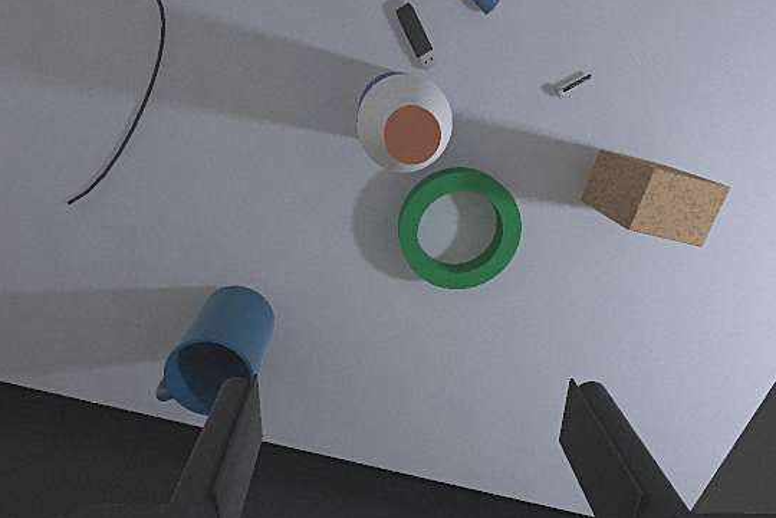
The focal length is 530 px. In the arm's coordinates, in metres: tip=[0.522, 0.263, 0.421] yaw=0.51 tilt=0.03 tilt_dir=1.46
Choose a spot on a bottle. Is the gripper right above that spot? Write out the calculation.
Bottle: pixel (405, 124)
Going straight down, the gripper lands at: (375, 154)
Offset right in the picture ≈ 0.011 m
Offset up in the picture ≈ 0.045 m
Picture right, in the arm's axes = (cos(yaw), sin(yaw)) = (cos(0.51), sin(0.51)) = (0.873, 0.488)
Picture up, in the arm's axes = (-sin(yaw), cos(yaw)) = (-0.488, 0.873)
Move = offset right × picture right + offset up × picture up = 0.011 × (0.873, 0.488) + 0.045 × (-0.488, 0.873) = (-0.012, 0.045) m
Target = tip + move = (0.522, 0.263) + (-0.012, 0.045) = (0.510, 0.308) m
Length of the move = √((-0.012)² + 0.045²) = 0.047 m
Lined up (within 0.02 m)? 0.047 ≥ 0.02, so no
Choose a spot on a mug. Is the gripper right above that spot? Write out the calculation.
Mug: pixel (214, 363)
Going straight down, the gripper lands at: (375, 154)
Offset right in the picture ≈ -0.151 m
Offset up in the picture ≈ -0.192 m
Picture right, in the arm's axes = (cos(yaw), sin(yaw)) = (cos(0.51), sin(0.51)) = (0.873, 0.488)
Picture up, in the arm's axes = (-sin(yaw), cos(yaw)) = (-0.488, 0.873)
Move = offset right × picture right + offset up × picture up = -0.151 × (0.873, 0.488) + (-0.192) × (-0.488, 0.873) = (-0.038, -0.241) m
Target = tip + move = (0.522, 0.263) + (-0.038, -0.241) = (0.484, 0.022) m
Length of the move = √((-0.038)² + (-0.241)²) = 0.244 m
Lined up (within 0.02 m)? 0.244 ≥ 0.02, so no
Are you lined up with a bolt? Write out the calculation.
Bolt: pixel (561, 91)
Going straight down, the gripper lands at: (375, 154)
Offset right in the picture ≈ 0.154 m
Offset up in the picture ≈ 0.055 m
Picture right, in the arm's axes = (cos(yaw), sin(yaw)) = (cos(0.51), sin(0.51)) = (0.873, 0.488)
Picture up, in the arm's axes = (-sin(yaw), cos(yaw)) = (-0.488, 0.873)
Move = offset right × picture right + offset up × picture up = 0.154 × (0.873, 0.488) + 0.055 × (-0.488, 0.873) = (0.108, 0.123) m
Target = tip + move = (0.522, 0.263) + (0.108, 0.123) = (0.630, 0.386) m
Length of the move = √(0.108² + 0.123²) = 0.164 m
Lined up (within 0.02 m)? 0.164 ≥ 0.02, so no
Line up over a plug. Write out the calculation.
Plug: pixel (416, 36)
Going straight down, the gripper lands at: (375, 154)
Offset right in the picture ≈ 0.032 m
Offset up in the picture ≈ 0.096 m
Picture right, in the arm's axes = (cos(yaw), sin(yaw)) = (cos(0.51), sin(0.51)) = (0.873, 0.488)
Picture up, in the arm's axes = (-sin(yaw), cos(yaw)) = (-0.488, 0.873)
Move = offset right × picture right + offset up × picture up = 0.032 × (0.873, 0.488) + 0.096 × (-0.488, 0.873) = (-0.019, 0.099) m
Target = tip + move = (0.522, 0.263) + (-0.019, 0.099) = (0.503, 0.362) m
Length of the move = √((-0.019)² + 0.099²) = 0.101 m
Lined up already (within 0.02 m)? 0.101 ≥ 0.02, so no
